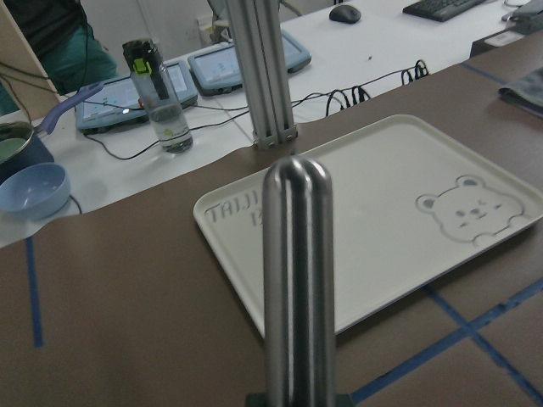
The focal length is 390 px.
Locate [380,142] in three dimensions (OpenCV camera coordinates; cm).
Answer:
(14.7, -8.7, 53.6)

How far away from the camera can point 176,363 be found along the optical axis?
375mm

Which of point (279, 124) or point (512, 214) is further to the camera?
point (279, 124)

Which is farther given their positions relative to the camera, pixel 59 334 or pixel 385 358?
pixel 59 334

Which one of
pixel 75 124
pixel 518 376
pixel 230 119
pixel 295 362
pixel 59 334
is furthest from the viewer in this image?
pixel 75 124

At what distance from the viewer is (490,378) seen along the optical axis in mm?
331

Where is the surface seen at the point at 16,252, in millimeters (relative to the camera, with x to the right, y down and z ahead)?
(-324, 59, 499)

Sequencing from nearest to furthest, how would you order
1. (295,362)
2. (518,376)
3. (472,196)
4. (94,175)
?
(295,362) < (518,376) < (472,196) < (94,175)

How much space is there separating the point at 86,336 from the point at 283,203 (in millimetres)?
391

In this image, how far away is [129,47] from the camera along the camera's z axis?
0.627 meters

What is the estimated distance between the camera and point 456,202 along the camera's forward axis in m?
0.452

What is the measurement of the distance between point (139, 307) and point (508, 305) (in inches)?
14.43

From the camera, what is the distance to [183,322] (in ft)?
1.317

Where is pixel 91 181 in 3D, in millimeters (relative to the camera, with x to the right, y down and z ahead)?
(-335, -46, 732)

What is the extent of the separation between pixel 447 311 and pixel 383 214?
0.417ft

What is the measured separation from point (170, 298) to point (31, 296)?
0.169 m

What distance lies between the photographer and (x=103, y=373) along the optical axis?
14.89 inches

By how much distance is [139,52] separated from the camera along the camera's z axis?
2.043ft

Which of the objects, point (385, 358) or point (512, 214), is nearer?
point (385, 358)

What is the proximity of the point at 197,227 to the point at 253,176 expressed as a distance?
9.8 centimetres

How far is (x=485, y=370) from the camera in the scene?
0.336 metres

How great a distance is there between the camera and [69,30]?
38.66 inches

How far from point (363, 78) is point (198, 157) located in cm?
38.7
